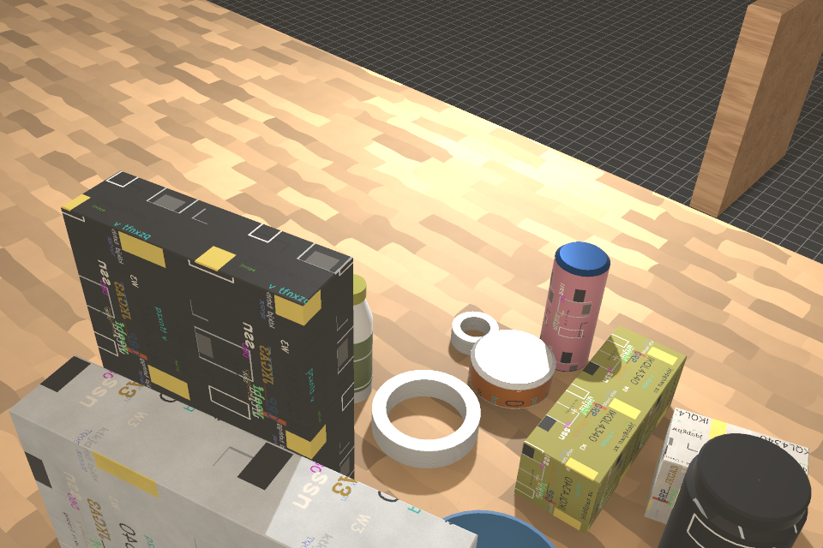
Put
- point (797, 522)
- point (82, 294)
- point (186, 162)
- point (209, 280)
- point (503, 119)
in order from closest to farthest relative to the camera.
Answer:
point (209, 280), point (797, 522), point (82, 294), point (186, 162), point (503, 119)

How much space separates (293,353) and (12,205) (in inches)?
27.65

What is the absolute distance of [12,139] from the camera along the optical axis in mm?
1189

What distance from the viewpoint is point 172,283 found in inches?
21.70

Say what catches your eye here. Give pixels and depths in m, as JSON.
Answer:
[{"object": "jar", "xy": [739, 497], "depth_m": 0.567}]

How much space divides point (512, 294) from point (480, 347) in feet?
0.462

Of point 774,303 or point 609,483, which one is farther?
point 774,303

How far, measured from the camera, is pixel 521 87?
275.2 centimetres

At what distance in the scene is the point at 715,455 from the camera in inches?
23.42

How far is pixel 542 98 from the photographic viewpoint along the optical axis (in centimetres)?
269.3

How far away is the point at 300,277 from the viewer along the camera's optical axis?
0.516m

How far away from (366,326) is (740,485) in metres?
0.343

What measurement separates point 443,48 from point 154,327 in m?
2.548

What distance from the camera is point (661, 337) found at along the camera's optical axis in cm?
91.1

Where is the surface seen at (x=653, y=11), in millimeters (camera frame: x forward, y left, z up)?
(3339, -968, 1051)

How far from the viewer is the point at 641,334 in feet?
2.998

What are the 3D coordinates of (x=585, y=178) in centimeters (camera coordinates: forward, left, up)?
(116.5, -24.2, 13.3)

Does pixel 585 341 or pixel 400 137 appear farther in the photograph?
pixel 400 137
